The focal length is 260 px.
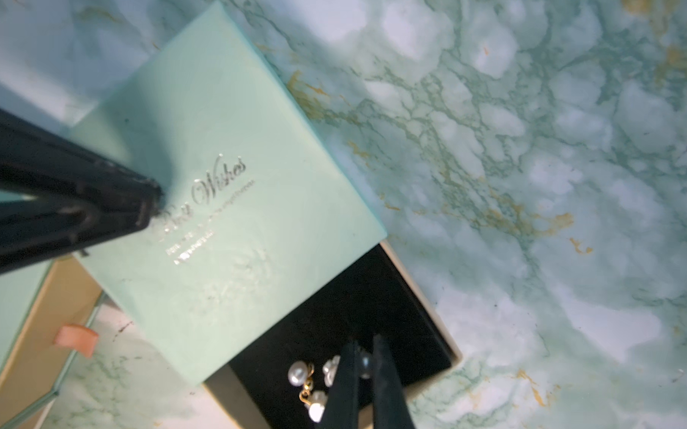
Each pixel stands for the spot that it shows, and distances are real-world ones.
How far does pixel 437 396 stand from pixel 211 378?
4.45 inches

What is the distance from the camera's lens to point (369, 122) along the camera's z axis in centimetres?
11.9

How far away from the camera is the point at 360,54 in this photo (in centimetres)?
11.6

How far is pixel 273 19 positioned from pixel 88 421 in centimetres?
20.9

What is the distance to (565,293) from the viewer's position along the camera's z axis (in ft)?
0.425

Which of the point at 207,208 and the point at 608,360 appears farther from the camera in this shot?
the point at 608,360

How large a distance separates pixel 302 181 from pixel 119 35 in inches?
4.32

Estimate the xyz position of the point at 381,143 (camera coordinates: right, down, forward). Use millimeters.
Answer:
(19, -32, 120)

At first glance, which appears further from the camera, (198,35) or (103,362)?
(103,362)

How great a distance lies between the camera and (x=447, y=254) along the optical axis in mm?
127

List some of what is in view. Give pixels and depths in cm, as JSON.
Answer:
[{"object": "earrings", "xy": [296, 374], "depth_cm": 10.5}, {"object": "part-open black-lined drawer", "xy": [390, 302], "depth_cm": 9.8}]

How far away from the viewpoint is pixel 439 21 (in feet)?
0.372

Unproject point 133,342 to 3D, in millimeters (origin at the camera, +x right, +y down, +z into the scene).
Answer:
(-106, 60, 134)

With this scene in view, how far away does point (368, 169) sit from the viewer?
122mm

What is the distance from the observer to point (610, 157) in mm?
120

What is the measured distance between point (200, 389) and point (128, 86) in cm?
13.4

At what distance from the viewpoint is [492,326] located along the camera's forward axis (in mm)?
132

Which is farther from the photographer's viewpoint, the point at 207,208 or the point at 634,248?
the point at 634,248
